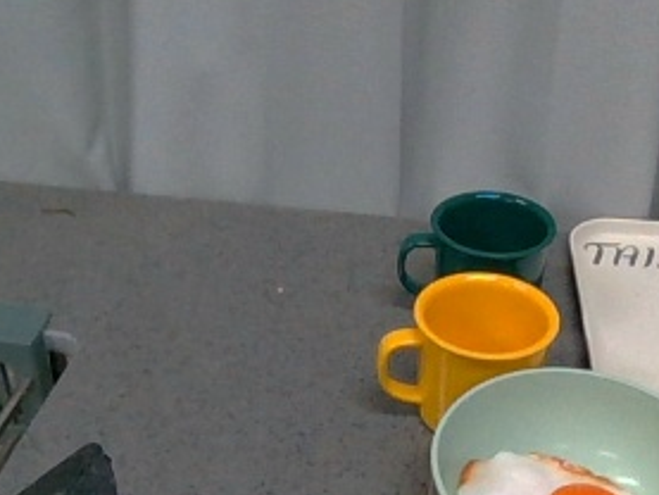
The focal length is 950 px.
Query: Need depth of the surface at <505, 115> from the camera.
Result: About 26.6 inches.
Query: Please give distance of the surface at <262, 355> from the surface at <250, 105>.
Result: About 8.1 inches.
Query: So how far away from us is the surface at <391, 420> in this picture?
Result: About 20.5 inches.
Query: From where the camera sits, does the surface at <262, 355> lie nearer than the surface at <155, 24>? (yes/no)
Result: Yes.
